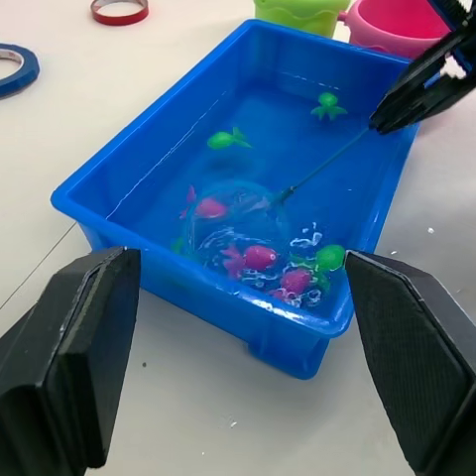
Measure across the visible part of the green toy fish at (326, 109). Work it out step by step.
True span: about 2.8 cm
Edge pixels: (318, 97), (334, 119)
Apparent span = sqrt((334 - 318)^2 + (119 - 97)^2) = 27 px
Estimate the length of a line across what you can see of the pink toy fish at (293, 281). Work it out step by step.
True span: about 1.9 cm
Edge pixels: (281, 281), (309, 281)
Apparent span = 309 - 281 = 28 px
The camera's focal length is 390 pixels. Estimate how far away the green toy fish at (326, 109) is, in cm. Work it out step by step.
Distance = focal length * true span / apparent span = 390 * 2.8 / 27 = 40.4 cm
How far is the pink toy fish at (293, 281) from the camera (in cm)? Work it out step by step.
Distance = focal length * true span / apparent span = 390 * 1.9 / 28 = 26.5 cm
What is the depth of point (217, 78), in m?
0.351
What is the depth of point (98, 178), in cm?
25.9
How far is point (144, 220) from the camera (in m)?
0.300
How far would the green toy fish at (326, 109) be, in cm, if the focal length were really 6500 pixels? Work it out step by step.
Distance = focal length * true span / apparent span = 6500 * 2.8 / 27 = 674.1 cm
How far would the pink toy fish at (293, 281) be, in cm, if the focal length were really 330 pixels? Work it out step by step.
Distance = focal length * true span / apparent span = 330 * 1.9 / 28 = 22.4 cm
